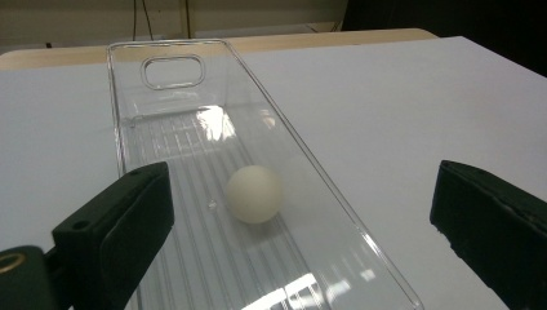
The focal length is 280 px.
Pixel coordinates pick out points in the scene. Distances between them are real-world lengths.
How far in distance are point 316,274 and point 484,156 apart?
0.812ft

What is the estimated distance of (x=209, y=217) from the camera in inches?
8.18

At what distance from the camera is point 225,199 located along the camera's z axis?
0.726ft

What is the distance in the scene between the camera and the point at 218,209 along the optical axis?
0.21 meters

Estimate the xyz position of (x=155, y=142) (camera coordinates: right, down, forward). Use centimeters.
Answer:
(-10.7, -1.1, 25.3)

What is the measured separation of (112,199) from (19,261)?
0.063ft

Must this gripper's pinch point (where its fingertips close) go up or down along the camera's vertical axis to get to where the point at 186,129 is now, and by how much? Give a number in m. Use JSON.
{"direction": "up", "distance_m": 0.032}

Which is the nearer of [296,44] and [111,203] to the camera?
[111,203]

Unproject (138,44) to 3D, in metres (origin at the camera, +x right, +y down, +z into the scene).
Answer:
(-0.111, -0.091, 0.229)

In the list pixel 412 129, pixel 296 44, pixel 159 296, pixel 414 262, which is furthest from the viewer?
pixel 296 44

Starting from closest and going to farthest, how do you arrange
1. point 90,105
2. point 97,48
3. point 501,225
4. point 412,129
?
1. point 501,225
2. point 90,105
3. point 412,129
4. point 97,48

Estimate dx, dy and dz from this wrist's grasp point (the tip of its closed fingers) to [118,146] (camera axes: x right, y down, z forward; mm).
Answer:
(-92, -12, 33)

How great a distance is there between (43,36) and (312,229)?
151.2 cm

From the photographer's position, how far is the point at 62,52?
38.3cm

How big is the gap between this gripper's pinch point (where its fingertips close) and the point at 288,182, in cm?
13.0

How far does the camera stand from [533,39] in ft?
2.67

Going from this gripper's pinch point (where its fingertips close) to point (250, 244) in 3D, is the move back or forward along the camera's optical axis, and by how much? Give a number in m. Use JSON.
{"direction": "forward", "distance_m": 0.083}

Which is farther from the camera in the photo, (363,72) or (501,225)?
(363,72)

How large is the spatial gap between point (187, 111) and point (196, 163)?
0.07 metres

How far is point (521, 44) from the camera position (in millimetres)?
839

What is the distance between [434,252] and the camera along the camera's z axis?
213 mm

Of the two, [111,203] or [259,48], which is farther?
[259,48]

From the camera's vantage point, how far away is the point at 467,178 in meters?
0.07

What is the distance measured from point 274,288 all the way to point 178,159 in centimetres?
13.3

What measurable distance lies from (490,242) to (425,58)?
50.1 cm

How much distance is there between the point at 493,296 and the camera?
19.5cm

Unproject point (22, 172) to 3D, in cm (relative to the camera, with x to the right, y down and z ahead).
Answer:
(-19.4, 1.3, 21.5)
